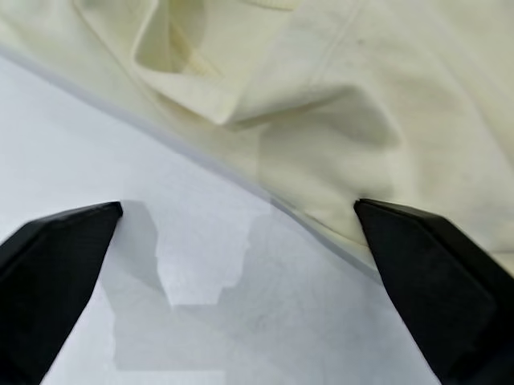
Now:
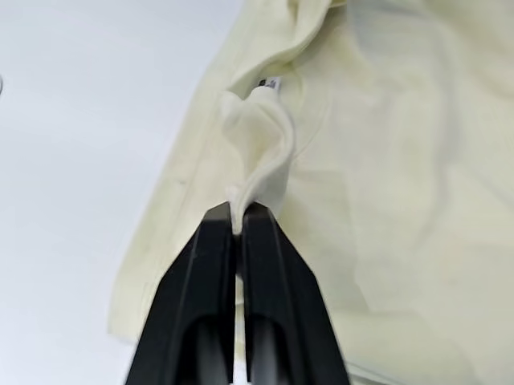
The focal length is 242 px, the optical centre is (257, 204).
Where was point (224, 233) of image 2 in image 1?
on the gripper
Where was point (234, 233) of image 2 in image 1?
moved
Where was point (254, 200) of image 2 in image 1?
moved
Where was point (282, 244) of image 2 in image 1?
on the gripper
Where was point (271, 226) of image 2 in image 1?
on the gripper
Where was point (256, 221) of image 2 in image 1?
on the gripper
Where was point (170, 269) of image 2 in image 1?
on the gripper
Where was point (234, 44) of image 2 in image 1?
out of view
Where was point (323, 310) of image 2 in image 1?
on the gripper
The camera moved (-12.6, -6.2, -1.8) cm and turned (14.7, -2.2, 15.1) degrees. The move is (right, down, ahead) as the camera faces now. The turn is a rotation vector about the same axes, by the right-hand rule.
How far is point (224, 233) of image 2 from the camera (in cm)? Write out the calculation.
In image 1: it moves with the camera, so can't triangulate
Estimated depth ≈ 6.9 cm
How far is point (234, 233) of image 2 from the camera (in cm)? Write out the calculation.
In image 1: it moved, so can't triangulate
Estimated depth ≈ 7.4 cm
